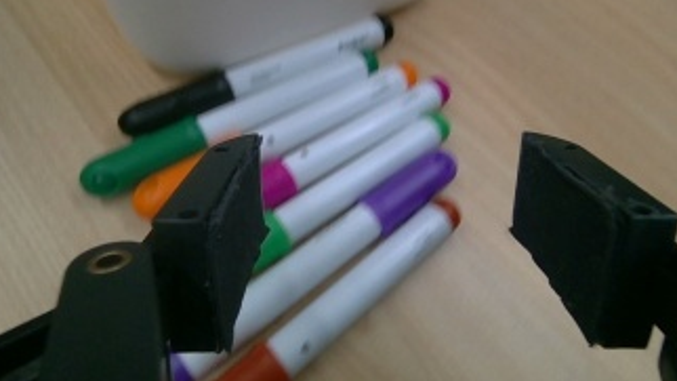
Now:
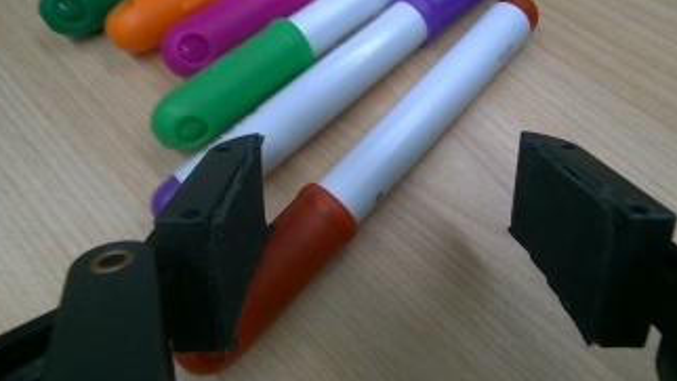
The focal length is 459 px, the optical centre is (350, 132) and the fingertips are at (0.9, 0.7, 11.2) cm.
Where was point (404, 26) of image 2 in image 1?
[360, 228]
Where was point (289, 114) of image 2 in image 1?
[265, 294]
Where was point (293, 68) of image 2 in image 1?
[272, 255]
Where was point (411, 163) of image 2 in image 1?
[343, 329]
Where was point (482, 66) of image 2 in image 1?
[410, 255]
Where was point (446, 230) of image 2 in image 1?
out of view
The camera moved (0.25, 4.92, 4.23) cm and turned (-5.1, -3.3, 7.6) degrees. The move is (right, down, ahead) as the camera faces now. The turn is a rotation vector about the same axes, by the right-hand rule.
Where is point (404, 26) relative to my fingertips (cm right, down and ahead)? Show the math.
Match in image 1: (360, 228)
Lens distortion: small
Corrected for the turn = (360, 228) rotated by (5.1, 3.3, -7.6) degrees = (396, 183)
Shift in y = 183 - 26 = 157 px
Pixels from centre = 183 - 132 = 51 px
Depth = (focal length * move down - pixels from centre * move ahead) / shift = (459 * 4.92 - 51 * 4.23) / 157 = (2258.28 - 215.73) / 157 = 2042.55 / 157 = 13.0 cm
Right of the camera = (x - centre x) * depth / focal length = (404 - 350) * 13.0 / 459 = 1.5 cm
Down from the camera = (y - centre y) * depth / focal length = (26 - 132) * 13.0 / 459 = -3.0 cm
Offset = (right, down, depth) - fingertips = (1.5, -3.0, 13.0) - (0.9, 0.7, 11.2) = (0.6, -3.7, 1.8) cm
Would the fingertips close on that exact spot? no
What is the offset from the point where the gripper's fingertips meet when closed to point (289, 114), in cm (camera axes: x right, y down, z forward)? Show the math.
Match in image 1: (265, 294)
Lens distortion: small
Corrected for the turn = (265, 294) rotated by (5.1, 3.3, -7.6) degrees = (313, 256)
Shift in y = 256 - 114 = 142 px
Pixels from centre = 256 - 132 = 124 px
Depth = (focal length * move down - pixels from centre * move ahead) / shift = (459 * 4.92 - 124 * 4.23) / 142 = (2258.28 - 524.52) / 142 = 1733.76 / 142 = 12.2 cm
Right of the camera = (x - centre x) * depth / focal length = (289 - 350) * 12.2 / 459 = -1.6 cm
Down from the camera = (y - centre y) * depth / focal length = (114 - 132) * 12.2 / 459 = -0.5 cm
Offset = (right, down, depth) - fingertips = (-1.6, -0.5, 12.2) - (0.9, 0.7, 11.2) = (-2.5, -1.2, 1.0) cm
Would the fingertips close on that exact spot? maybe
